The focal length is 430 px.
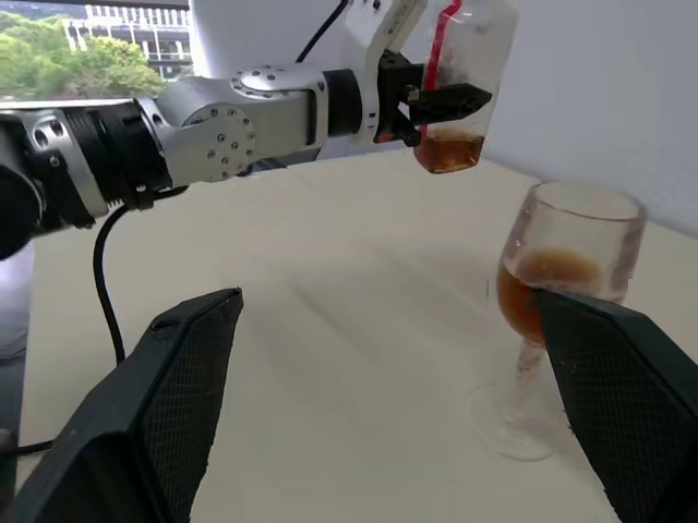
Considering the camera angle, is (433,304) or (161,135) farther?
(433,304)

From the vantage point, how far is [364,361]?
1.047 feet

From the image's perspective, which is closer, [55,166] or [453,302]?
[55,166]

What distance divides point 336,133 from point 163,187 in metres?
0.119

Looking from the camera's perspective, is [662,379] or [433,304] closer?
[662,379]

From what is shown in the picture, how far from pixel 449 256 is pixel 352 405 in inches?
8.83

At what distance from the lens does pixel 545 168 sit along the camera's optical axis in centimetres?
70.1

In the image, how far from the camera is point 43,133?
221 mm

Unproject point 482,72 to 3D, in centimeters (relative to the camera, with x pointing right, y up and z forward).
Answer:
(9.7, 13.5, 30.3)

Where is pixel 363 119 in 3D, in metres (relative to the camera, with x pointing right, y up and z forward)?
(0.013, 0.098, 0.293)

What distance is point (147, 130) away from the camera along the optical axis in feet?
0.788

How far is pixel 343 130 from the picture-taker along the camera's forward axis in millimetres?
296

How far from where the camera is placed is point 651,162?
58.0cm

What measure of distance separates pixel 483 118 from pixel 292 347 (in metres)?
0.228

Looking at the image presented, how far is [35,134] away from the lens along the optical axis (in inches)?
8.63

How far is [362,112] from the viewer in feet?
0.954

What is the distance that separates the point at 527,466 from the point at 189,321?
24.1 centimetres
